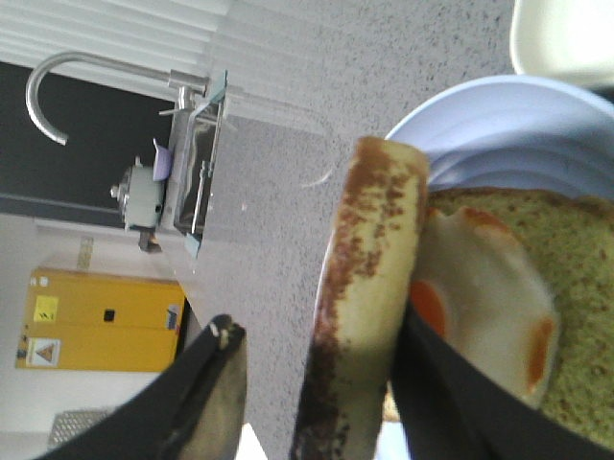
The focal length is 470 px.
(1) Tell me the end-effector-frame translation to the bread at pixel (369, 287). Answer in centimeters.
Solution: right: 1.0, up: 2.5 and back: 1.4
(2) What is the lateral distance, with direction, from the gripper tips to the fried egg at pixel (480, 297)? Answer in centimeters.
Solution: right: 5.6
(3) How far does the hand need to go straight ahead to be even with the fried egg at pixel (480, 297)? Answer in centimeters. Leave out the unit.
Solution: 4.3
